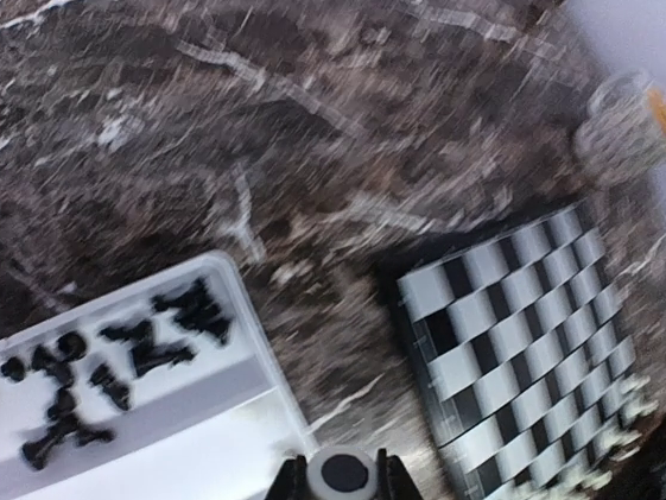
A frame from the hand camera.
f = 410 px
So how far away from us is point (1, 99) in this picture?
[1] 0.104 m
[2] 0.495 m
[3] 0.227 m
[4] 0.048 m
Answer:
3
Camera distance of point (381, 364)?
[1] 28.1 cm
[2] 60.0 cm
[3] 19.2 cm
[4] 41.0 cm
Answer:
1
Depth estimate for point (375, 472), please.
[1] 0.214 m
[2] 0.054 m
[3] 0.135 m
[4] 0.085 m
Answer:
4
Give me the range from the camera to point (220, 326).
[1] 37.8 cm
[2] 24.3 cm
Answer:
2
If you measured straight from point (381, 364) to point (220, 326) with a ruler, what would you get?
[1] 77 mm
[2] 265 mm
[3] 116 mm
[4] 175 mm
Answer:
3
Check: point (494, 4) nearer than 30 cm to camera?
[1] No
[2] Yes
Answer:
1
